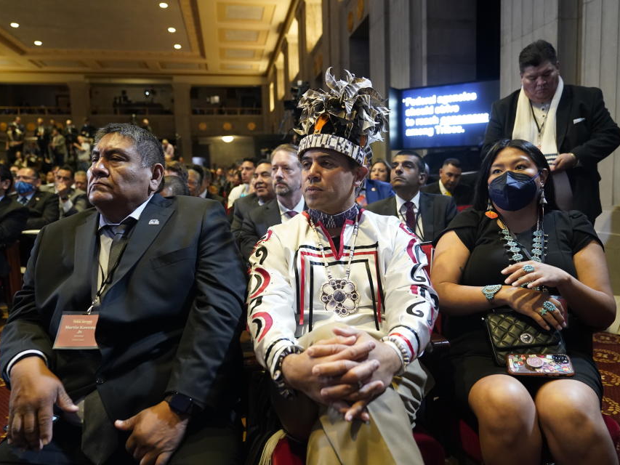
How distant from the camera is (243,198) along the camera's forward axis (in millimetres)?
4197

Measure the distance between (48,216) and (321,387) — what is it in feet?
18.5

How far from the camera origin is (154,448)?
1332mm

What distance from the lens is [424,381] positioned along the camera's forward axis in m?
1.42

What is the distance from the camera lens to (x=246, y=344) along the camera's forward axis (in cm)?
187

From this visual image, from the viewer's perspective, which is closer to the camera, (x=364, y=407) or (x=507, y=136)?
(x=364, y=407)

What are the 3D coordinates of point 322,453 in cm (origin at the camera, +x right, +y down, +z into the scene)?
(3, 56, 119)

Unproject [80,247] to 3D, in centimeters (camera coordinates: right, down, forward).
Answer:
(-76, 5, 158)

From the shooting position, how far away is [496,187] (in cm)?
176

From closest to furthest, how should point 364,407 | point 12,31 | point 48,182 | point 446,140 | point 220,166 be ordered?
1. point 364,407
2. point 446,140
3. point 48,182
4. point 12,31
5. point 220,166

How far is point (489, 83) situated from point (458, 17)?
5.01ft

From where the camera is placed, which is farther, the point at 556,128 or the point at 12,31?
the point at 12,31

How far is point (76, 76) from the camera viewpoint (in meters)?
23.3

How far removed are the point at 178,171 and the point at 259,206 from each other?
88 centimetres

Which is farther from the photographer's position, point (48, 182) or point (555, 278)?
point (48, 182)

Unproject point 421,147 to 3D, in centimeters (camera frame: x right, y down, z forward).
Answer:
(153, -116, 638)

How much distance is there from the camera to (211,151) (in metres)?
24.1

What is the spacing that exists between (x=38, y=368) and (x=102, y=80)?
2554cm

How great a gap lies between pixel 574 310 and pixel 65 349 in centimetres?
167

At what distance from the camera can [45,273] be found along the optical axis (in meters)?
1.58

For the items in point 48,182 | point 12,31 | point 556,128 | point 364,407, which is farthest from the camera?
point 12,31

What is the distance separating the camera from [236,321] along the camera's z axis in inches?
60.4

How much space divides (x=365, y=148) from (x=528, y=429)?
3.40 ft
